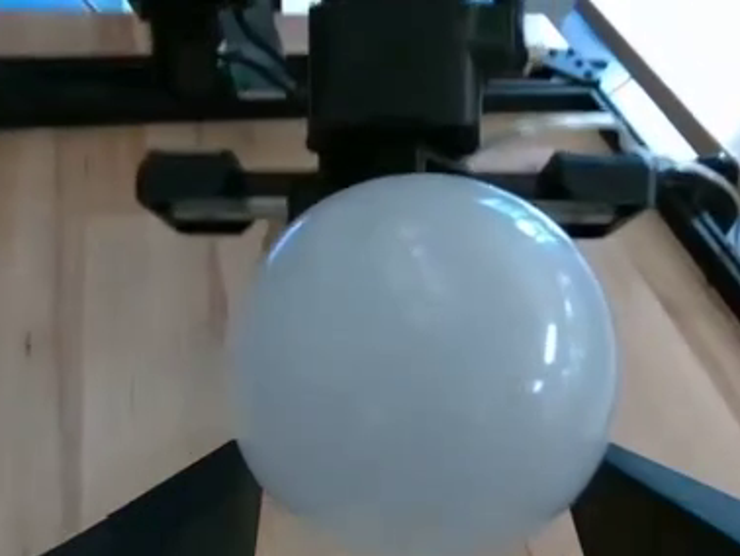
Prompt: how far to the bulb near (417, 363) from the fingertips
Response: 3.2 centimetres.

